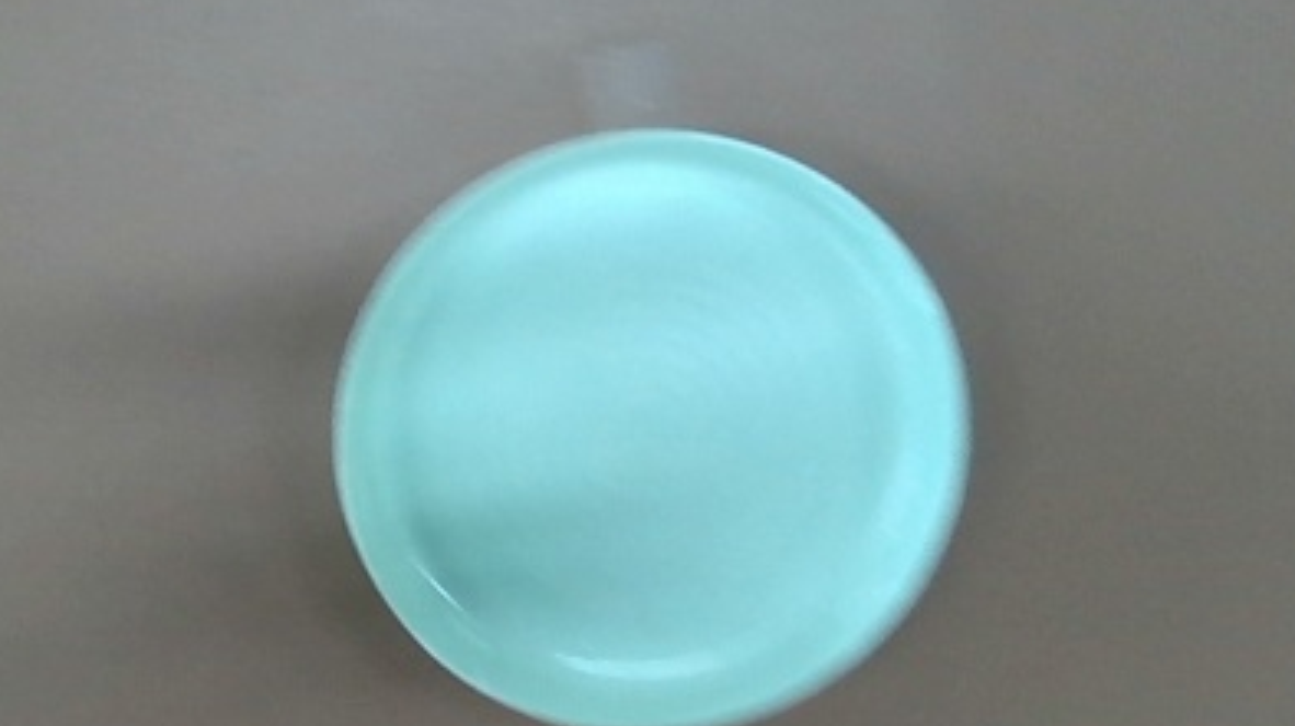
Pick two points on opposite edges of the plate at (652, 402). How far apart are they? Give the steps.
Real span: about 18.9 cm
Edge pixels: (336, 433), (967, 433)
Span in pixels = 967 - 336 = 631 px
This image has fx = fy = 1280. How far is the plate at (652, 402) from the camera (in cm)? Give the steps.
Depth = focal length * real span / span in pixels = 1280 * 18.9 / 631 = 38.3 cm
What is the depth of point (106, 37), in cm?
36.4
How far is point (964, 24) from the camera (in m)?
0.357
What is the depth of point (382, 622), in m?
0.408
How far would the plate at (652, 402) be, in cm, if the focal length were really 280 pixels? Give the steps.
Depth = focal length * real span / span in pixels = 280 * 18.9 / 631 = 8.4 cm
